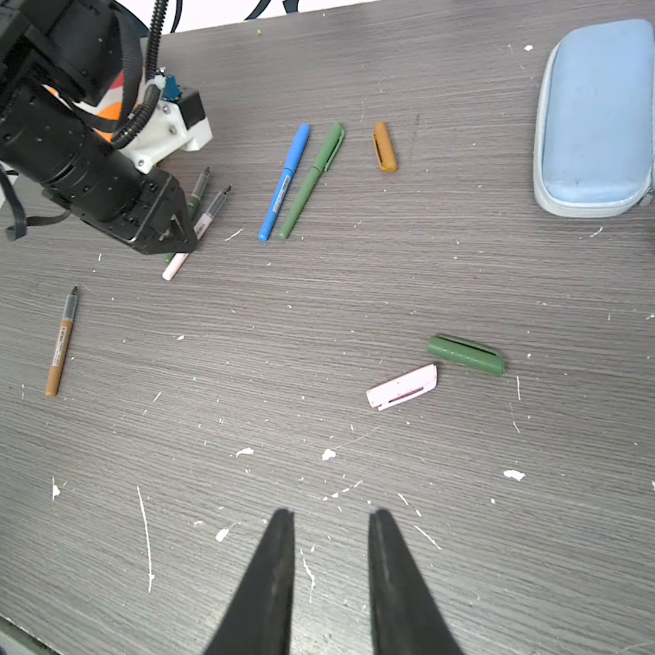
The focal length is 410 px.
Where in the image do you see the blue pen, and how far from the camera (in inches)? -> (284, 180), 17.3 inches
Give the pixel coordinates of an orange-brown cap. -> (385, 146)
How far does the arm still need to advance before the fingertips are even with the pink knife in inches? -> Not found.
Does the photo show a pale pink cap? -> Yes.
